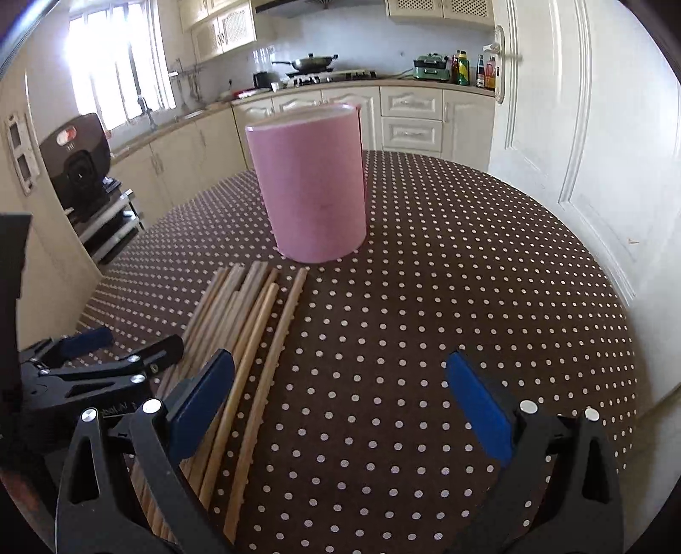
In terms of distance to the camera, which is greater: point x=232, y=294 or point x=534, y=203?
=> Point x=534, y=203
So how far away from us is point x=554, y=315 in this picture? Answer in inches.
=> About 5.5 inches
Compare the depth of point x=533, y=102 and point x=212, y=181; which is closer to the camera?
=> Point x=533, y=102
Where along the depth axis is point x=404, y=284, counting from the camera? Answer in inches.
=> About 7.0 inches
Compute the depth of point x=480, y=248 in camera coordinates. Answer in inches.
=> About 7.9 inches
